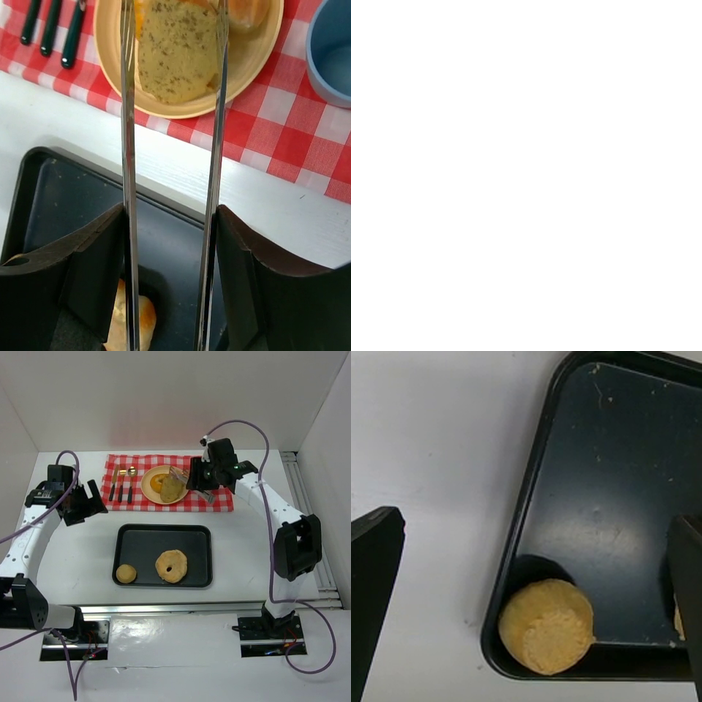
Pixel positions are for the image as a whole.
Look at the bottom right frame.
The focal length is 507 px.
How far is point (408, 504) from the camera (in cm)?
31.0
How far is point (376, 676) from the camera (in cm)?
34.4
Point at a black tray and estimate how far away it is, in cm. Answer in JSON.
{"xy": [681, 446], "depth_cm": 35.8}
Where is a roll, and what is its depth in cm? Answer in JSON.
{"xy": [544, 625], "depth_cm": 32.6}
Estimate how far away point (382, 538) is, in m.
0.13
